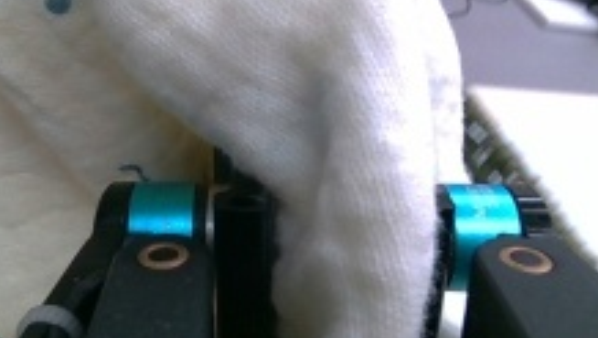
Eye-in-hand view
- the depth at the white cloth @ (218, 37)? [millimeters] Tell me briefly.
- Maybe 78 millimetres.
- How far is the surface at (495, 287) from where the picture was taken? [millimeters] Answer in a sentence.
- It's 73 millimetres away.
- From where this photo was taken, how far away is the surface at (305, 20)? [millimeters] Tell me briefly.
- About 75 millimetres from the camera.
